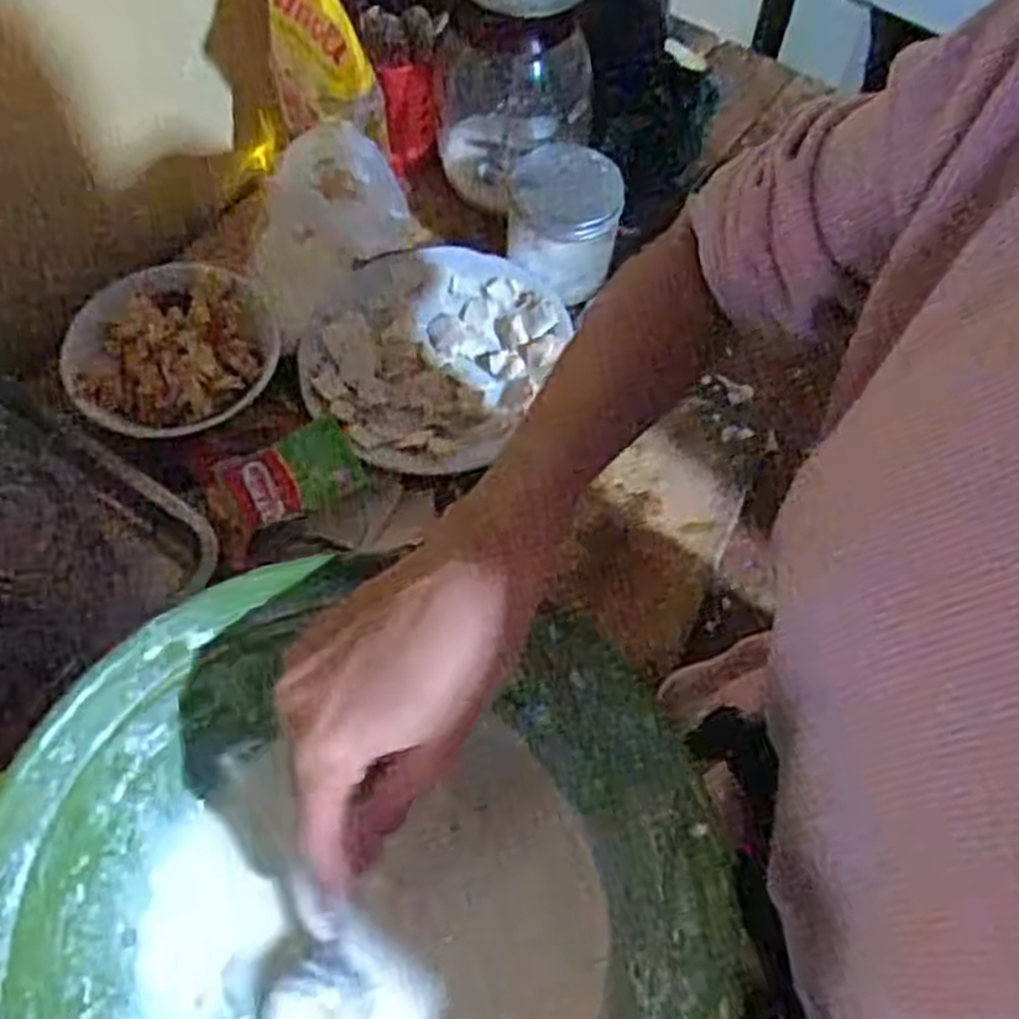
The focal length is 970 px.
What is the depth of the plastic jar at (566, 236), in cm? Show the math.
Opposite edges: (567, 143), (567, 308)
True span ≈ 13.8 cm
Span in the image = 308 - 143 = 165 px
Depth = focal length × true span / span in the image = 970 × 13.8 / 165 = 81.1 cm
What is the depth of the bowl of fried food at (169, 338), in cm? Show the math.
Opposite edges: (60, 350), (280, 350)
True span ≈ 16.5 cm
Span in the image = 280 - 60 = 220 px
Depth = focal length × true span / span in the image = 970 × 16.5 / 220 = 72.8 cm
